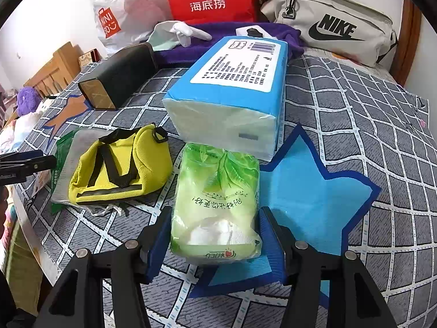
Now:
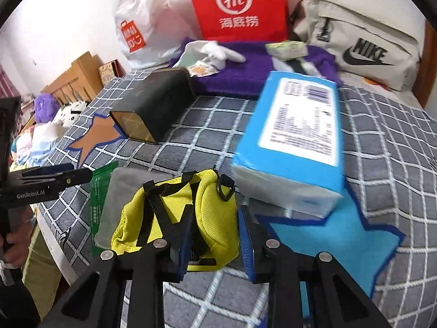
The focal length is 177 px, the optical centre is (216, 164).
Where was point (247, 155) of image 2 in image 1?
[177, 91]
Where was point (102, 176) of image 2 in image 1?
[65, 142]
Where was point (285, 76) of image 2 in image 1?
[235, 38]
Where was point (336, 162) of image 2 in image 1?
[268, 89]
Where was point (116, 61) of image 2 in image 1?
[95, 50]
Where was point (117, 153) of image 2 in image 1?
[82, 123]
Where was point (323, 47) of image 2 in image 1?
[289, 24]
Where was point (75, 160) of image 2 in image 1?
[48, 135]
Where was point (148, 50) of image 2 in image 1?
[122, 35]
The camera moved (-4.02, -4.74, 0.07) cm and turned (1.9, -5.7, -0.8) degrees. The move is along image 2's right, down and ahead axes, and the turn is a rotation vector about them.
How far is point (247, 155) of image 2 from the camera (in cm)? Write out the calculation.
Same point in image 1: (177, 91)
Lens distortion: too large to triangulate
Depth ≈ 13.3 cm
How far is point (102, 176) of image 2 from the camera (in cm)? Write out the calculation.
Same point in image 1: (65, 142)
Lens distortion: too large to triangulate
Depth ≈ 21.2 cm
